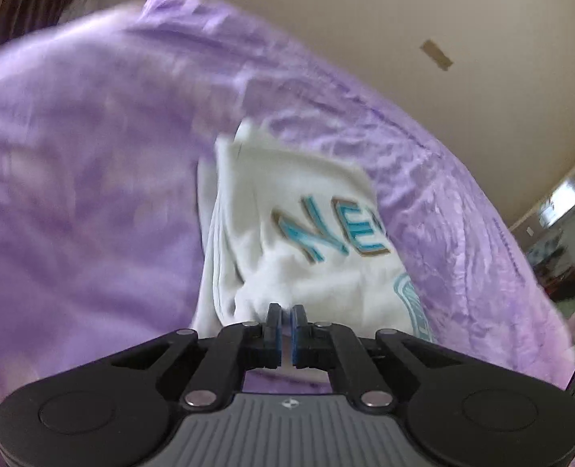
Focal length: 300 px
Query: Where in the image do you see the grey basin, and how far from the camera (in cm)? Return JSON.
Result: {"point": null, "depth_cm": null}
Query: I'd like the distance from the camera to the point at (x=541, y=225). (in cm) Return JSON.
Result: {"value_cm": 240.5}
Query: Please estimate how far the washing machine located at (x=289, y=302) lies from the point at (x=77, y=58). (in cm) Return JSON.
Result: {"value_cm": null}
